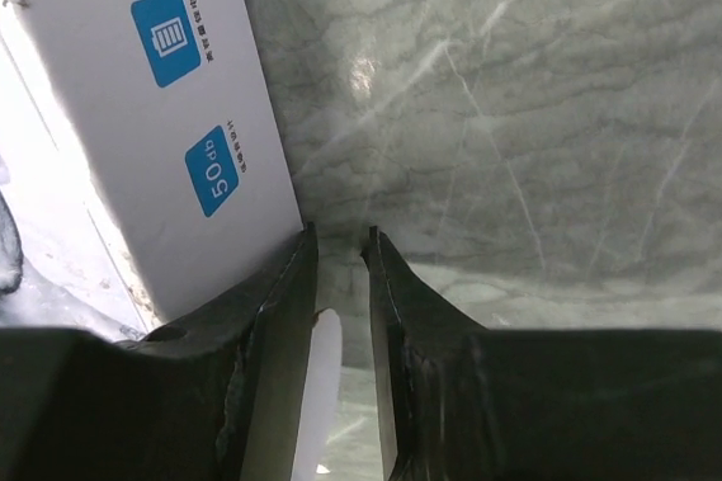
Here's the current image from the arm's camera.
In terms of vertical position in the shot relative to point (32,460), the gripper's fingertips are further up.
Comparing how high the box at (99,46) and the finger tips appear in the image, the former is higher.
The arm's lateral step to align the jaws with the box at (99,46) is 35 mm left.
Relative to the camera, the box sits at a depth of 77 mm.
